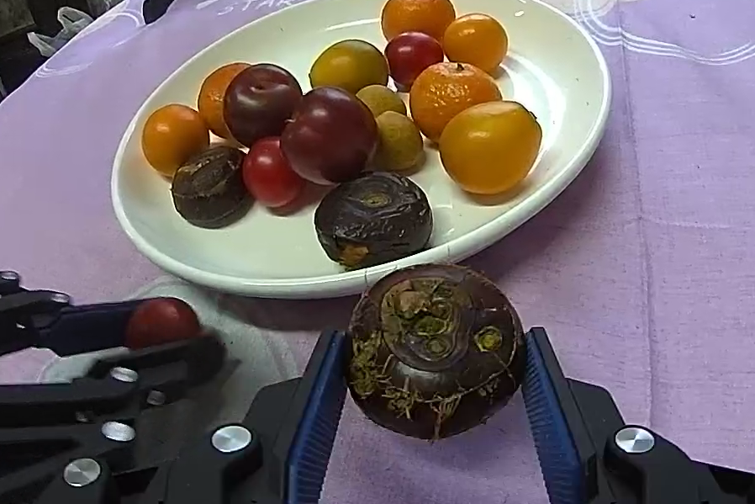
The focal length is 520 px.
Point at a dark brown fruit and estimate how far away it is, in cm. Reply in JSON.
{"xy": [439, 357], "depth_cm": 10.7}
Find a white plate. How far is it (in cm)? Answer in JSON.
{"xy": [556, 71], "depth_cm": 26.4}
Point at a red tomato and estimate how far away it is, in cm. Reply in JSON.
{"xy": [266, 171], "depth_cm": 21.4}
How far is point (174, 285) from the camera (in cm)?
21.4
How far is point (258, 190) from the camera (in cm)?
21.7
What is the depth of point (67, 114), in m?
0.370
